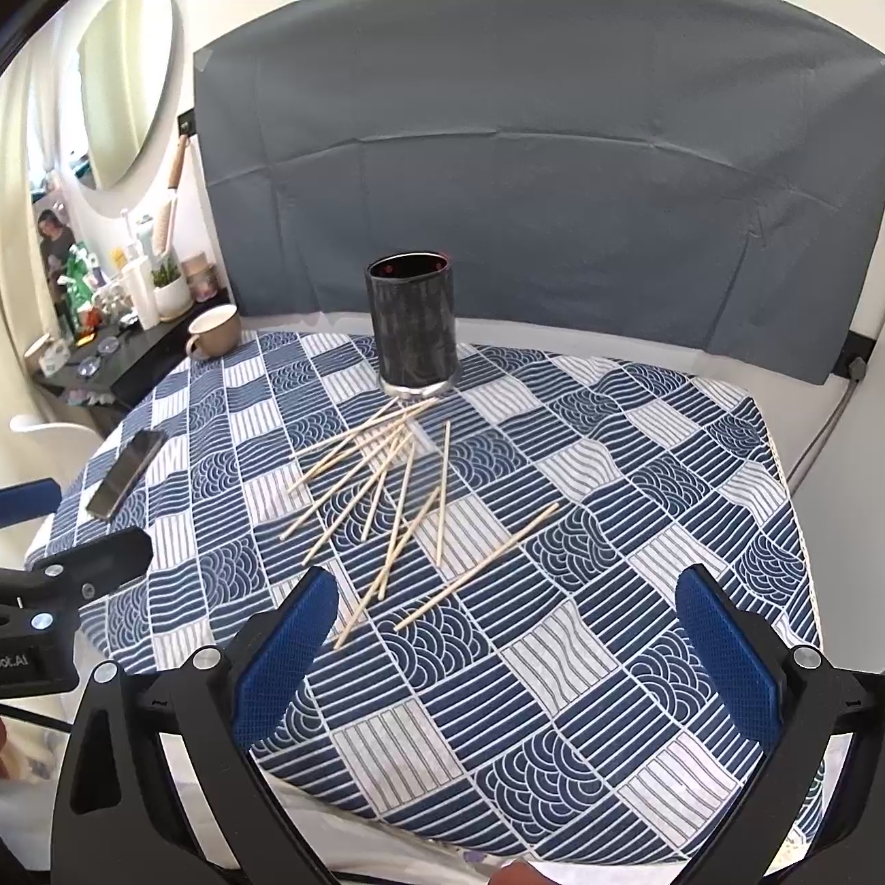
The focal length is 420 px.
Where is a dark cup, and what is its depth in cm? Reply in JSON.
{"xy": [409, 290], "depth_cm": 43.0}
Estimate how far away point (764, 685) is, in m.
0.060
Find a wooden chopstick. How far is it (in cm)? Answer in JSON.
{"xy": [451, 588], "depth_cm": 33.7}
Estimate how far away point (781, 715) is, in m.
0.053
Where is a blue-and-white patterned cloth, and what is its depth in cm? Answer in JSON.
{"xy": [549, 717], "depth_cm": 25.8}
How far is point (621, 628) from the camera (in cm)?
31.3
